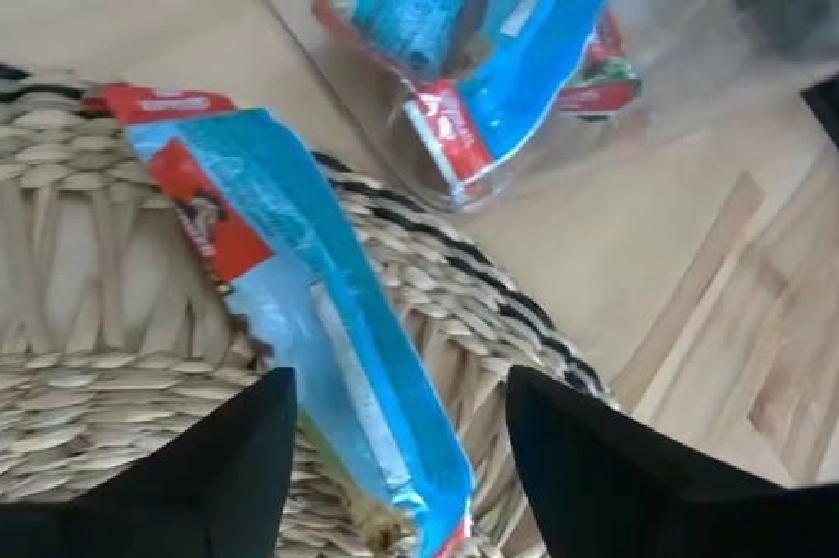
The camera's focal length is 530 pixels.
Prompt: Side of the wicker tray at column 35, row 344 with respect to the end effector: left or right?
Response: Left

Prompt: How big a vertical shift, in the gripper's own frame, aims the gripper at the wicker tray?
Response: Up by 0.7 cm

